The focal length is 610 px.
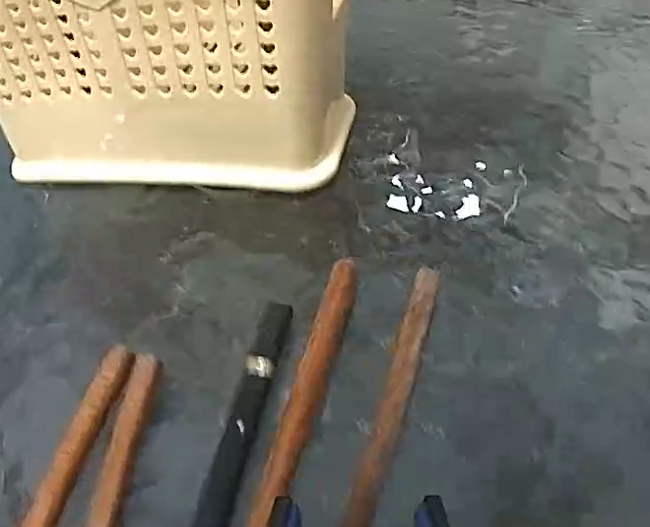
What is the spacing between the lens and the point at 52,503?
0.124 meters

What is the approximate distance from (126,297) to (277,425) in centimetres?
6.6

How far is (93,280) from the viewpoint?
0.183 meters

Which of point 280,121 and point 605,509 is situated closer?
point 605,509

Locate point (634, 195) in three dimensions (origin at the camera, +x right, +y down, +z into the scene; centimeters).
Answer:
(11.3, -2.9, 20.2)

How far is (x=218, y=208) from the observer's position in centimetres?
20.3

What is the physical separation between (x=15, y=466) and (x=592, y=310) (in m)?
0.167

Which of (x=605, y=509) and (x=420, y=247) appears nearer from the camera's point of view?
(x=605, y=509)

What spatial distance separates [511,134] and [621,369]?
0.366 ft

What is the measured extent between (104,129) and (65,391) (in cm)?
9.6

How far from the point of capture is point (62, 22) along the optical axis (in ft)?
0.560

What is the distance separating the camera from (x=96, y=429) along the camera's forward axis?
140 mm

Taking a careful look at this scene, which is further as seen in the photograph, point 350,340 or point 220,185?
point 220,185

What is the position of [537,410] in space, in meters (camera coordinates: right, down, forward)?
(0.054, 0.036, 0.144)

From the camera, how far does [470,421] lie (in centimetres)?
14.3

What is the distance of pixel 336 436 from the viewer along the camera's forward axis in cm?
14.2

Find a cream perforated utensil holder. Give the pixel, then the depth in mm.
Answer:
(149,0), 161 mm

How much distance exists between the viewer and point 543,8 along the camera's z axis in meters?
0.328
